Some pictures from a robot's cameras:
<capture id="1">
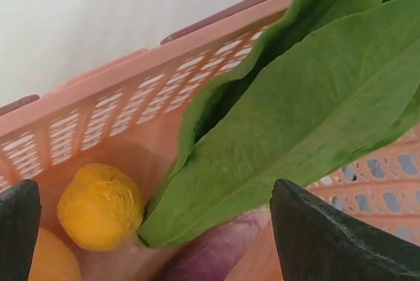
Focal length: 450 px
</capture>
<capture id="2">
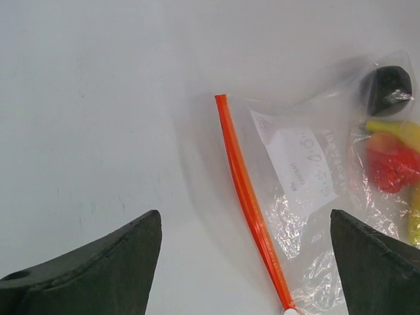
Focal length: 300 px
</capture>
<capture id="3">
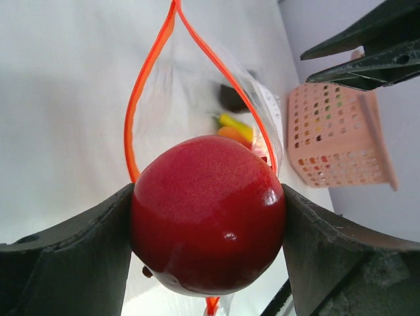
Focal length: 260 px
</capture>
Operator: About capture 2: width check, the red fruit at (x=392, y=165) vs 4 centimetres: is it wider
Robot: Yes
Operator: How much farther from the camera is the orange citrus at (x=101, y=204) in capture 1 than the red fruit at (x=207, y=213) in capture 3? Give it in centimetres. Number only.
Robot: 18.1
